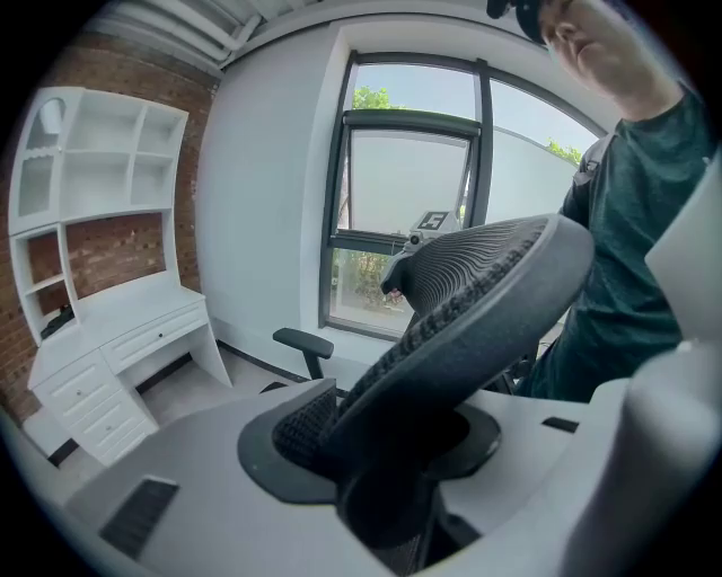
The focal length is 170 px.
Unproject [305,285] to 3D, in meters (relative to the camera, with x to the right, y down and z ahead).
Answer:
(-0.349, -0.027, 0.987)

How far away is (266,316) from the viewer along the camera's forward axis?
1.077m

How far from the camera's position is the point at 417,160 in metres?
0.942

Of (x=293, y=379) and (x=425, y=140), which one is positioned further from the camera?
(x=293, y=379)

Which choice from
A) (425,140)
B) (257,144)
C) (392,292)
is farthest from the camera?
(425,140)

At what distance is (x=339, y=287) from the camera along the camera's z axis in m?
1.331

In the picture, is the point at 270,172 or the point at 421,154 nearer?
the point at 270,172

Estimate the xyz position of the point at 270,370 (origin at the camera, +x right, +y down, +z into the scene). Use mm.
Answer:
(-817, 703, 1301)

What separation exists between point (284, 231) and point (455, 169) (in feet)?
3.734

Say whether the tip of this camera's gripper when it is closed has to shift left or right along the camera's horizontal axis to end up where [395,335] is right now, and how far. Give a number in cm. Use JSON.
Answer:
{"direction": "right", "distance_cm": 23.1}

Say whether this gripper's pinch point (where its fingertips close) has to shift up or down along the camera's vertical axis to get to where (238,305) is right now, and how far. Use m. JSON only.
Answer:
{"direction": "down", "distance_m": 0.068}

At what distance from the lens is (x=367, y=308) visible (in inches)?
52.45

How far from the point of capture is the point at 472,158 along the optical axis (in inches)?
29.47

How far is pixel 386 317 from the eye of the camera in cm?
131.7

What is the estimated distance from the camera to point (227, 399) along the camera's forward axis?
96.1 centimetres

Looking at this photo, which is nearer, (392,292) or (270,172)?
(392,292)

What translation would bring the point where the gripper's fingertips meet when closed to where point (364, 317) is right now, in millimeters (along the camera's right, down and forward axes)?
(3, 165, 1245)

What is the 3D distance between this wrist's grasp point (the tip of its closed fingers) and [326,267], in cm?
110.0

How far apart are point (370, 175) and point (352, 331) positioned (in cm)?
116.0

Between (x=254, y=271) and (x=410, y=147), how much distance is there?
1313mm

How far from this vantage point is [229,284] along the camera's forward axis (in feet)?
3.578

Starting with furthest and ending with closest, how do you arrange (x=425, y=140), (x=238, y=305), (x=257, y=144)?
1. (x=238, y=305)
2. (x=425, y=140)
3. (x=257, y=144)

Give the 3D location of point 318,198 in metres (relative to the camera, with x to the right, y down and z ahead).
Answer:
(-0.267, -0.545, 0.926)

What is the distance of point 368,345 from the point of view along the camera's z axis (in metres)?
1.219

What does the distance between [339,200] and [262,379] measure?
153.0cm

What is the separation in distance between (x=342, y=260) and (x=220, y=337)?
56.37 inches

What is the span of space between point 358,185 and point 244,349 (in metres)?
1.659
